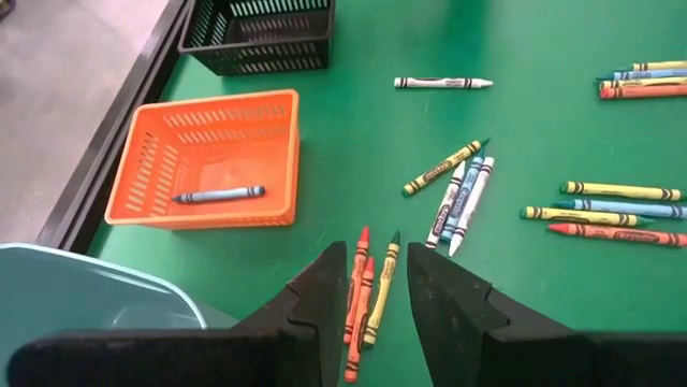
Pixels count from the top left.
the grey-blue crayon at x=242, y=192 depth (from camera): 317 mm
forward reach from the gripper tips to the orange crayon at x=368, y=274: 141 mm
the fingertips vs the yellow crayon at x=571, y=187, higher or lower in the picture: lower
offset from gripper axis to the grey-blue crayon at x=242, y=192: 106 mm left; 49 mm down
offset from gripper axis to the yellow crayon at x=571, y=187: 170 mm right; 32 mm down
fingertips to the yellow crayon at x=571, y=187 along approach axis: 167 mm
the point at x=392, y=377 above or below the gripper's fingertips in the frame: below
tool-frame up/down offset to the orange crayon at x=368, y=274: 96 mm down
